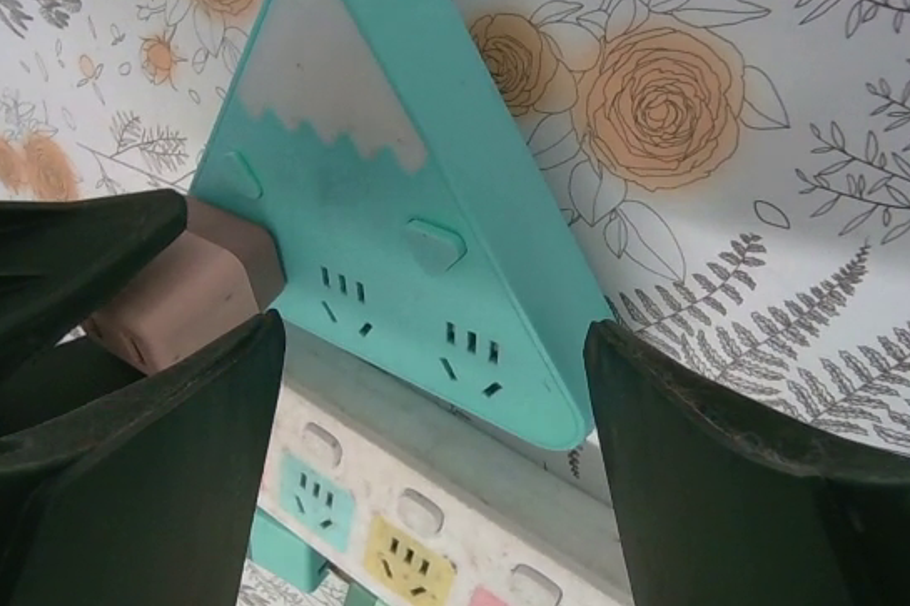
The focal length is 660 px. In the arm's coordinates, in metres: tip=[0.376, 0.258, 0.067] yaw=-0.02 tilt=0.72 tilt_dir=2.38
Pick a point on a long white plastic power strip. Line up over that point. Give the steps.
Long white plastic power strip: pixel (513, 516)
Spot straight below the gripper: (466, 304)
Gap right in the image ~ 0.010 m
Gap up in the image ~ -0.075 m
Image right, in the arm's axes = (cos(yaw), sin(yaw)) = (cos(-0.02), sin(-0.02)) = (1.000, -0.020)
Image up, in the arm's axes = (-sin(yaw), cos(yaw)) = (0.020, 1.000)
Move = gap right * image right + gap up * image up = 0.010 * (1.000, -0.020) + (-0.075) * (0.020, 1.000) = (0.009, -0.075) m
Target = tip + move = (0.376, 0.258) + (0.009, -0.075) = (0.385, 0.183) m
Distance to move = sqrt(0.009**2 + (-0.075)**2) = 0.076 m
Lined up already (within 0.02 m)? 0.076 >= 0.02, so no
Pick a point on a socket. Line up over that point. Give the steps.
Socket: pixel (421, 575)
Spot straight below the gripper: (466, 304)
Gap right in the image ~ -0.021 m
Gap up in the image ~ -0.116 m
Image right, in the arm's axes = (cos(yaw), sin(yaw)) = (cos(-0.02), sin(-0.02)) = (1.000, -0.020)
Image up, in the arm's axes = (-sin(yaw), cos(yaw)) = (0.020, 1.000)
Move = gap right * image right + gap up * image up = -0.021 * (1.000, -0.020) + (-0.116) * (0.020, 1.000) = (-0.023, -0.116) m
Target = tip + move = (0.376, 0.258) + (-0.023, -0.116) = (0.353, 0.142) m
Distance to move = sqrt((-0.023)**2 + (-0.116)**2) = 0.118 m
Lined up already (within 0.02 m)? 0.118 >= 0.02, so no
